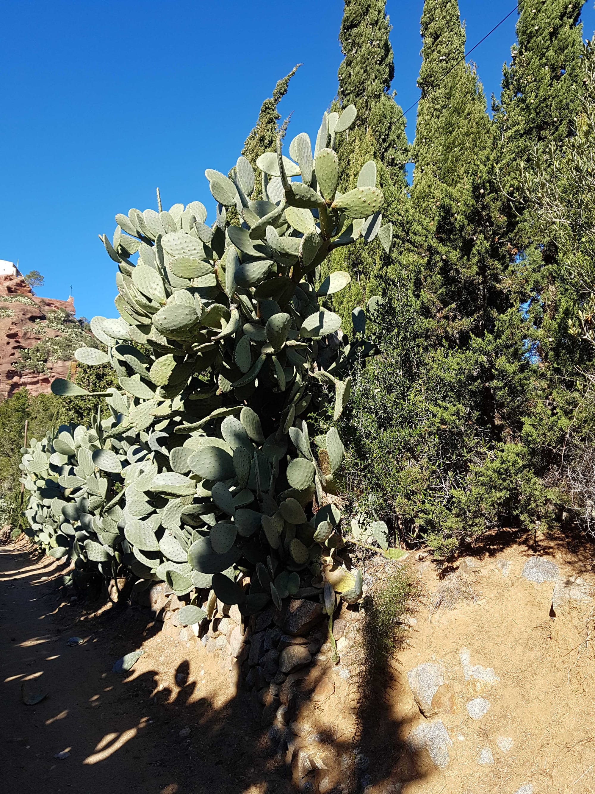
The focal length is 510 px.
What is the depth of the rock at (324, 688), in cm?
287.1
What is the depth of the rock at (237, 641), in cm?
364.1
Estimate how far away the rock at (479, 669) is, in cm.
251.2
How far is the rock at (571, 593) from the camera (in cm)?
256.2
